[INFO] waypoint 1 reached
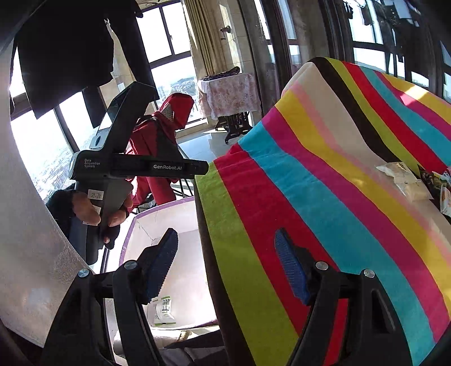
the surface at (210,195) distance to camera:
262 mm
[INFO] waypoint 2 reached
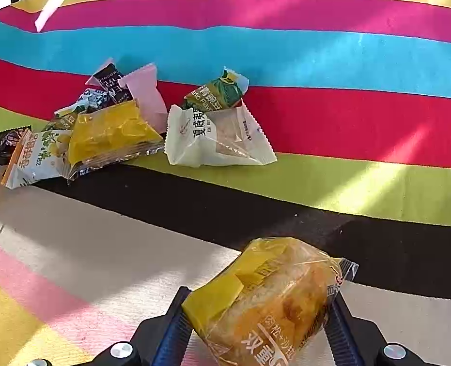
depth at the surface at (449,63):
181 mm
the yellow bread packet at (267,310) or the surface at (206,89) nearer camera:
The yellow bread packet at (267,310)
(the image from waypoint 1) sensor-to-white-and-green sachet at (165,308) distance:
328 mm
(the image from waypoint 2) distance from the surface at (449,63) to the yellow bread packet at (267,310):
241 mm
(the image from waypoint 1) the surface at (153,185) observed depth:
670 mm
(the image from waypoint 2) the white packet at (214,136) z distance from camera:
193 mm
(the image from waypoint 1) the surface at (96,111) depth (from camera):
477 mm
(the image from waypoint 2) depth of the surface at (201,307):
93 mm
